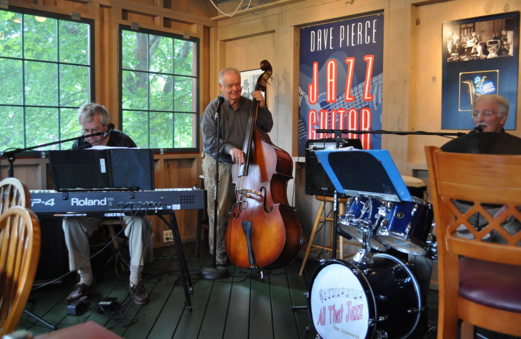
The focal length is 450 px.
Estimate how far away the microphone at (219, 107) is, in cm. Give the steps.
Opposite edges: (221, 95), (218, 119)
Physical size across the view ≈ 17.7 cm
Size in pixels = √((221 - 218)² + (119 - 95)²) = 24 px
Distance from the camera = focal length · physical size / size in pixels = 450 · 17.7 / 24 = 331.9 cm
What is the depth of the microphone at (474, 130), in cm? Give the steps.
Opposite edges: (467, 132), (483, 130)
Physical size across the view ≈ 8.6 cm
Size in pixels = √((483 - 467)² + (132 - 130)²) = 16 px
Distance from the camera = focal length · physical size / size in pixels = 450 · 8.6 / 16 = 241.9 cm
